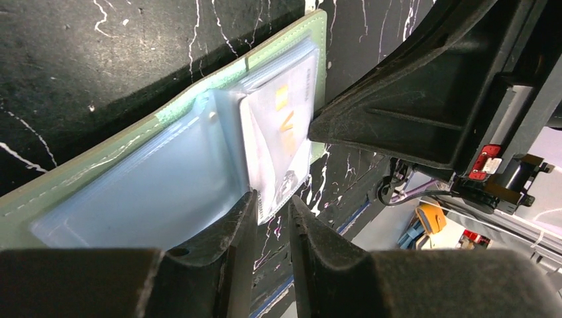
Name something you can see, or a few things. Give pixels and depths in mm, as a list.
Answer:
- card holder (132, 192): 110 mm
- pale card (281, 132): 152 mm

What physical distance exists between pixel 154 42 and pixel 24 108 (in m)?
0.043

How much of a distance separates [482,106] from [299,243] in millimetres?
113

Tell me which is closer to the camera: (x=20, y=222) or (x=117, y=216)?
(x=20, y=222)

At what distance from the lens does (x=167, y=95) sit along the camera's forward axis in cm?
10.9

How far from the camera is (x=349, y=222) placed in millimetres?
360

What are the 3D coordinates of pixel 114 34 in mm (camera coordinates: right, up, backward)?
(-50, 39, -88)

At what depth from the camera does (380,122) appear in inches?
6.38

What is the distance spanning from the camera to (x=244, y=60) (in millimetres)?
124

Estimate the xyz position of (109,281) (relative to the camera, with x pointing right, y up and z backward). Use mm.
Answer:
(-18, -13, -31)

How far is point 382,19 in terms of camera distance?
0.673 ft

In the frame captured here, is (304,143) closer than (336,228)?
Yes

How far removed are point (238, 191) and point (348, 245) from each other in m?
0.090

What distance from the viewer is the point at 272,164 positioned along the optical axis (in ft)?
0.511

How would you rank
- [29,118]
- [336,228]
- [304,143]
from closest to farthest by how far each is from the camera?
[29,118] → [304,143] → [336,228]

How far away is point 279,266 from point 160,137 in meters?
0.192

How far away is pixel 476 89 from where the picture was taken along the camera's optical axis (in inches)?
5.25

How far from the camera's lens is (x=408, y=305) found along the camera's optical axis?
0.029 m
